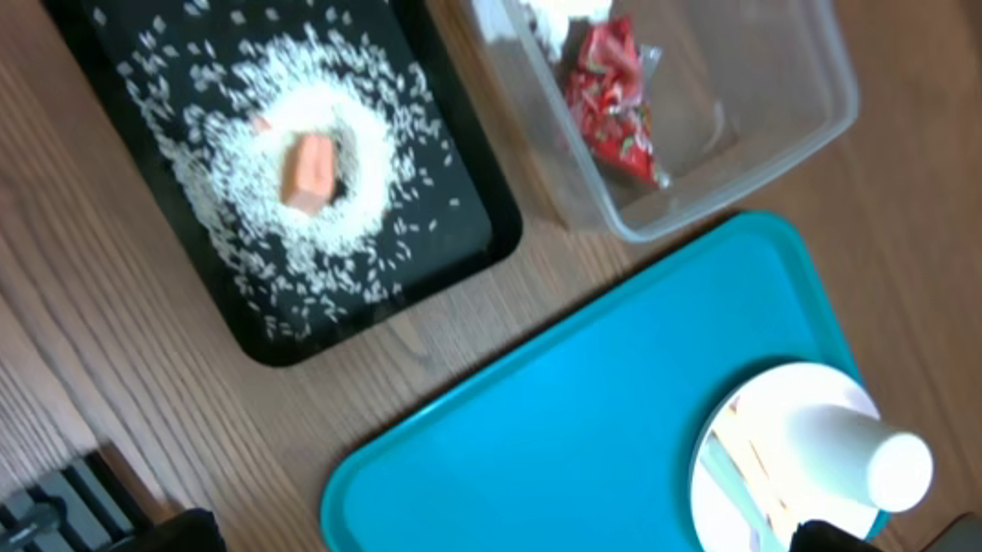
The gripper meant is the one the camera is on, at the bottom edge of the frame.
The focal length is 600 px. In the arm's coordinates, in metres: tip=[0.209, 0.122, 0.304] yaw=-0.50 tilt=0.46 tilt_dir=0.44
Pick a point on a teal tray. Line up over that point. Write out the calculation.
Teal tray: at (508, 523)
Going straight down, the gripper lands at: (375, 339)
Error right in the image ~ 0.092 m
Error up in the image ~ -0.135 m
Image right, in the arm's axes = (cos(yaw), sin(yaw)) = (cos(-0.50), sin(-0.50)) = (0.878, -0.479)
Image up, in the arm's axes = (-sin(yaw), cos(yaw)) = (0.479, 0.878)
Move = error right * image right + error up * image up = 0.092 * (0.878, -0.479) + (-0.135) * (0.479, 0.878) = (0.016, -0.163) m
Goal = tip + move = (0.209, 0.122) + (0.016, -0.163) = (0.225, -0.041) m
Length of the move = sqrt(0.016**2 + (-0.163)**2) = 0.164 m
Lined up already (within 0.02 m)? 0.164 >= 0.02, so no
